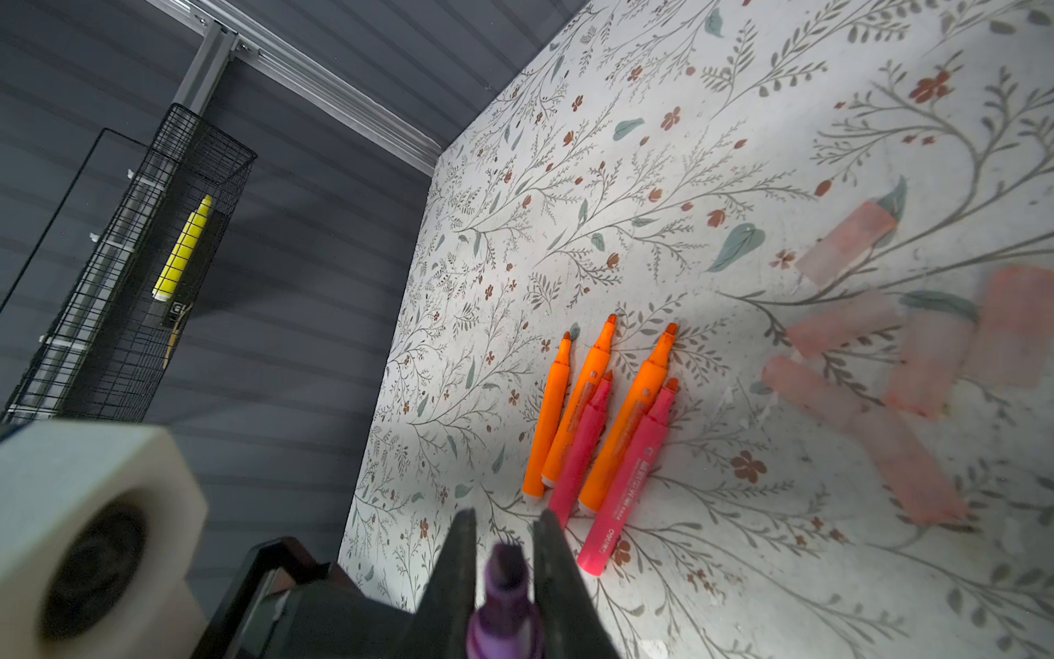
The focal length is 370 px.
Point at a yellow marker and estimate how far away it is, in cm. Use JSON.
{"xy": [166, 284], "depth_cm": 39.9}
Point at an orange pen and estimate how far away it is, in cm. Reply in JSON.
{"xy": [649, 380], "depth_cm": 22.1}
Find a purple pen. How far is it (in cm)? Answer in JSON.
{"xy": [506, 621], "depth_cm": 7.2}
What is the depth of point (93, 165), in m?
0.48
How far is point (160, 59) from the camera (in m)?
0.54
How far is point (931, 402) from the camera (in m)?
0.14
